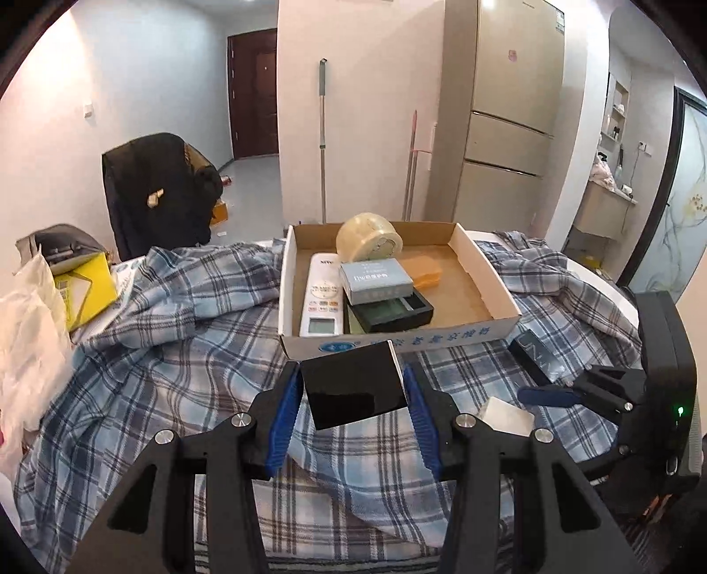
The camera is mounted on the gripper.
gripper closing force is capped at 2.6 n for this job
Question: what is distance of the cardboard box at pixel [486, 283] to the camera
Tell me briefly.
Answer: I'd estimate 30.6 cm.

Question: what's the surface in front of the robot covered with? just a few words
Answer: a blue plaid cloth

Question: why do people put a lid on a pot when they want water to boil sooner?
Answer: the lid traps heat and steam, so the water warms up faster.

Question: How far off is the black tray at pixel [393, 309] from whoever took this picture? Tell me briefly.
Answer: Roughly 25.7 cm.

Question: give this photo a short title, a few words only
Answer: robot gripper at work indoors

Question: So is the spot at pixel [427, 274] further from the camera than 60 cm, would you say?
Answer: no

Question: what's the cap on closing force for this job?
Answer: the closing force is capped at 2.6 n.

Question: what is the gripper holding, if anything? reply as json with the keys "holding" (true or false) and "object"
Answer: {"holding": true, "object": "black box"}

